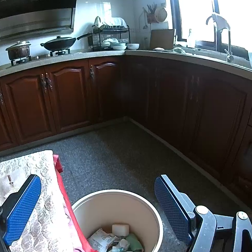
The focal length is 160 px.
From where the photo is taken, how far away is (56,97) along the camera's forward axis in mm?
1313

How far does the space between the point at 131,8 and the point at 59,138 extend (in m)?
2.057

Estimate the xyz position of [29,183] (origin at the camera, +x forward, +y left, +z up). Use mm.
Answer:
(84, 61, -37)

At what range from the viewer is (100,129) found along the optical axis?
1.723m

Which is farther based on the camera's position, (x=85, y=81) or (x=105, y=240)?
(x=85, y=81)

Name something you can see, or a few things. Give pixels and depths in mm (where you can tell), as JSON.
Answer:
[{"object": "pot", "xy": [18, 50], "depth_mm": 1081}, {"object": "big hood", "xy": [34, 12], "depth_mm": 1181}, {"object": "long counter", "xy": [68, 57], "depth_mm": 1229}, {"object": "pan", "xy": [60, 44], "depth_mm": 1300}, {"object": "dish rack", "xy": [111, 34], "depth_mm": 1790}, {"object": "tap", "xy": [221, 28]}]

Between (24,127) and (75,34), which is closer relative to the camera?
(24,127)

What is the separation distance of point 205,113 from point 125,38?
149.2 centimetres

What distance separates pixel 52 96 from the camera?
4.218ft

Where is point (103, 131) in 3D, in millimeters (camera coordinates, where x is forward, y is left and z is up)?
(1683, 234, -62)

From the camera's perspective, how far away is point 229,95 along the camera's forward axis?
30.97 inches

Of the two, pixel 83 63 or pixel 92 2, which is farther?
pixel 92 2

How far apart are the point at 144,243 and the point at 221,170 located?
79.7 cm

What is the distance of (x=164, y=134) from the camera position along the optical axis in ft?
4.620

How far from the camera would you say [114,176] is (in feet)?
3.721

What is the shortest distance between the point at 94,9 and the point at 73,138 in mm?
1647

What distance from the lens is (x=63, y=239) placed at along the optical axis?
21.7cm

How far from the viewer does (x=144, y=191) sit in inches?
39.71
